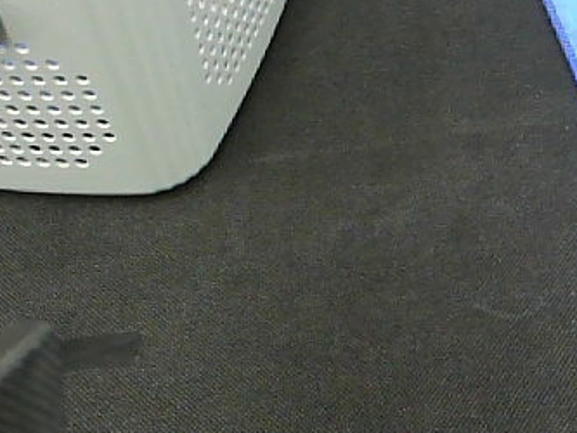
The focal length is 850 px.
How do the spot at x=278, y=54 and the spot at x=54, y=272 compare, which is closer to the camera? The spot at x=54, y=272
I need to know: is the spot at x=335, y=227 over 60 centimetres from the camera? No
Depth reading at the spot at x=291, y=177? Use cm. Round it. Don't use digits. Forty-six centimetres
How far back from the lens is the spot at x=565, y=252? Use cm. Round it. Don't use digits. Forty-one centimetres
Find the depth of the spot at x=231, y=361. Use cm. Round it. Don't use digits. Forty centimetres
